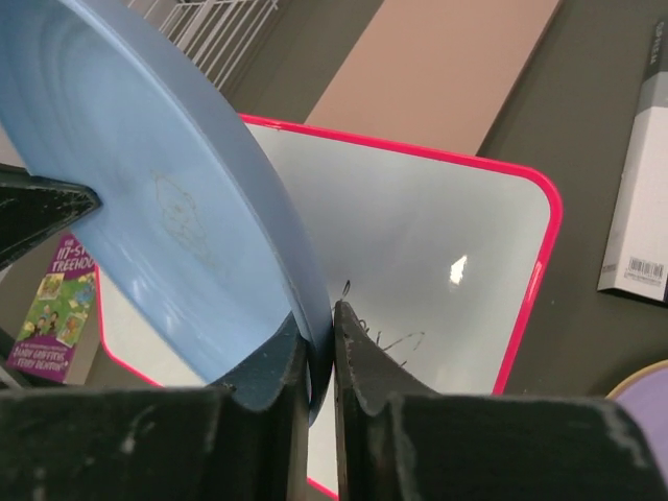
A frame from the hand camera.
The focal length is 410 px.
How long would a straight line from the surface at 13,371 to the surface at 292,239 be?
62cm
Need depth of the surface at 13,371 from the camera.
54cm
Give the depth of the surface at 65,302 relative to the camera.
55cm
In this picture, how far from the camera is the surface at 23,129?
19cm
What is the depth value of the surface at 292,239?
10cm
What's the z-distance of the surface at 472,85 from the camera?
46cm
How much distance separates the camera from the surface at 517,376?
36cm
Looking at this photo, what's the depth of the surface at 483,81?
46cm
